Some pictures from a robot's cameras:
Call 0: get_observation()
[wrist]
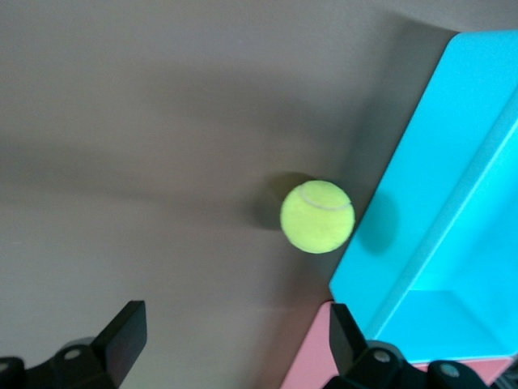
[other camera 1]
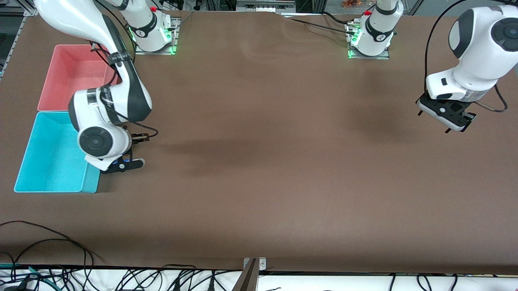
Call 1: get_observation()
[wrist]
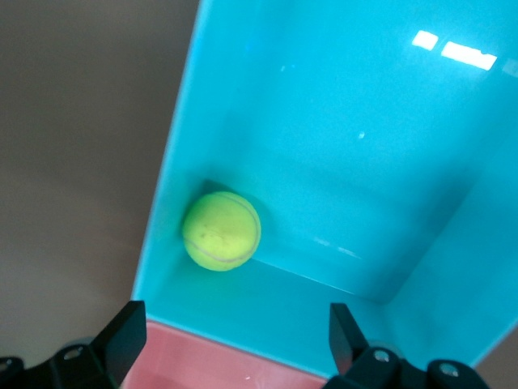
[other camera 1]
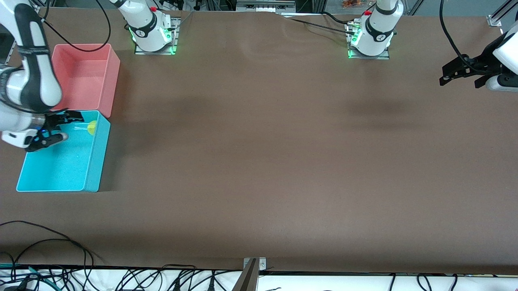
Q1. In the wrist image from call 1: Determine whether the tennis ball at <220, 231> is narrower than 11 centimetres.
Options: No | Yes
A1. Yes

